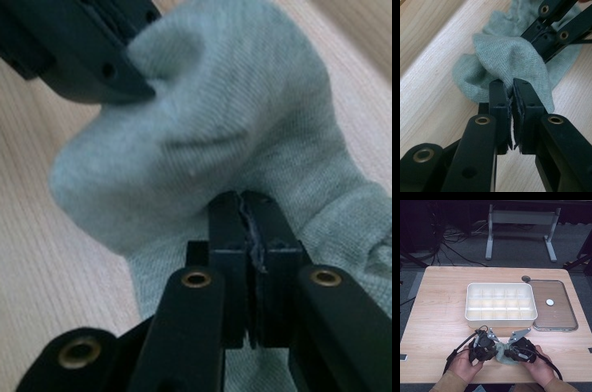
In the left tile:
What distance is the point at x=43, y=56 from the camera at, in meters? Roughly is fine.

0.07 meters.

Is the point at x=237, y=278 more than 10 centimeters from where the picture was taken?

No.

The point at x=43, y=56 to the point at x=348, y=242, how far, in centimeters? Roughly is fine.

8 centimeters.

